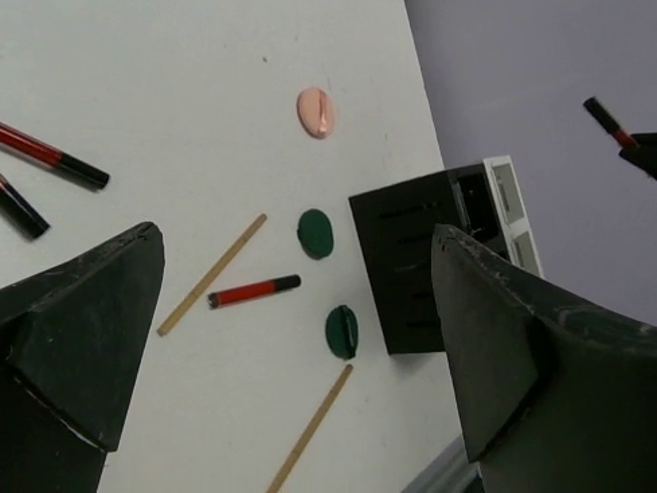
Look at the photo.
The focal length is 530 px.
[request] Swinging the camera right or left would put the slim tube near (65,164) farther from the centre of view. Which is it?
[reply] Right.
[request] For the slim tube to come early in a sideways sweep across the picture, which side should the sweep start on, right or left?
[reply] Left.
